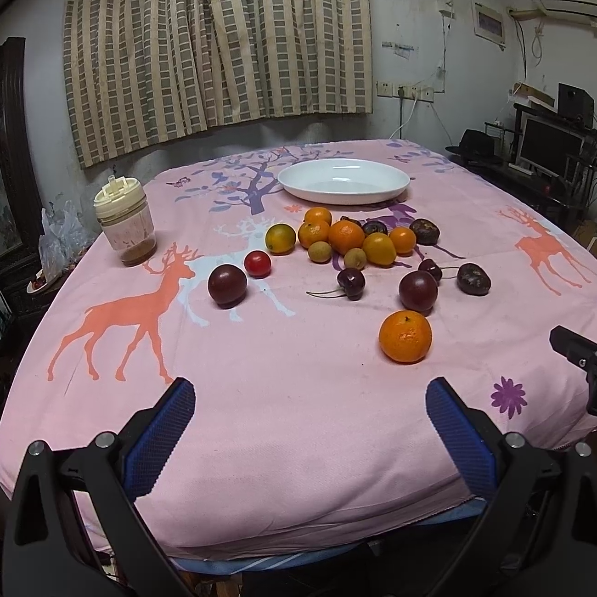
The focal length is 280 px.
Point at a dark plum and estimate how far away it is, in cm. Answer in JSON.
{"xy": [227, 285], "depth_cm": 27.2}
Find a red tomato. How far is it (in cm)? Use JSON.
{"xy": [257, 263], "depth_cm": 31.3}
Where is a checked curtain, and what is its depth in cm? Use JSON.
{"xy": [217, 69], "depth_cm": 84.0}
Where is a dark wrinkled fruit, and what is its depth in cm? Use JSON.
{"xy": [474, 278], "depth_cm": 27.2}
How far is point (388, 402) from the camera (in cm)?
18.8
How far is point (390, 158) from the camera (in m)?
0.712
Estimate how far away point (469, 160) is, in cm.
117.1
